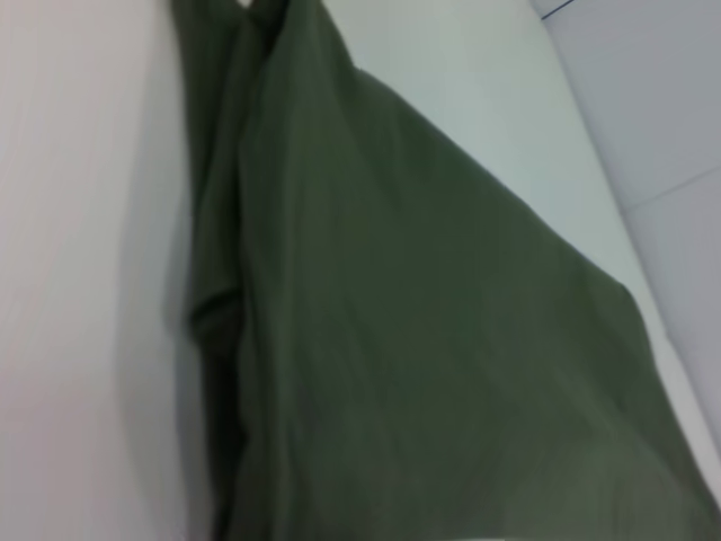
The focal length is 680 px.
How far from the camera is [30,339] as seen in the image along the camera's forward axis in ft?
0.528

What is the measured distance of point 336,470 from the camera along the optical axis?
0.212 meters

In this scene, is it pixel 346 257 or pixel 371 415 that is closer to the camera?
pixel 371 415

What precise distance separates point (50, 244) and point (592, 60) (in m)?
1.065

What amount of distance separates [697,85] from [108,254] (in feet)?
3.237

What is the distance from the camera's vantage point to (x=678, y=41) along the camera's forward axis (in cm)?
100.3

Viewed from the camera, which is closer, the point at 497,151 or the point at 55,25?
the point at 55,25

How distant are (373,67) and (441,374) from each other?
21.0cm

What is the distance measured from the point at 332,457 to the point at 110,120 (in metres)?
0.125

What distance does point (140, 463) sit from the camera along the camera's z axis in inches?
6.70

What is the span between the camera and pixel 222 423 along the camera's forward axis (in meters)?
0.195

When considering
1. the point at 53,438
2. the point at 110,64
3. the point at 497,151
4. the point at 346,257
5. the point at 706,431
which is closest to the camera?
the point at 53,438

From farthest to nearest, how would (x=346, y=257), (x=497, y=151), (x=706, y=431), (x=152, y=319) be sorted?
(x=706, y=431) → (x=497, y=151) → (x=346, y=257) → (x=152, y=319)

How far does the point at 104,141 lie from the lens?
207 mm

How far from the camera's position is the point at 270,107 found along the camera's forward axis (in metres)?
0.247

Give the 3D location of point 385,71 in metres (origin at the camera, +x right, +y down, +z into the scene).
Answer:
(0.021, -0.128, 0.433)

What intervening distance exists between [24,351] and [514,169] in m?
0.493

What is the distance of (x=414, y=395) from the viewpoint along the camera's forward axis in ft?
0.888

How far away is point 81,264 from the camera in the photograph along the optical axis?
181 mm

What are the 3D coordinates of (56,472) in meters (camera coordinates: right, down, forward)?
(-0.065, 0.044, 0.153)

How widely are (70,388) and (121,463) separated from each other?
2.2 cm

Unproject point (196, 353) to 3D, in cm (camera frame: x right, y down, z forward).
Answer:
(-4.5, 2.3, 19.9)

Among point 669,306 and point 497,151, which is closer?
point 497,151
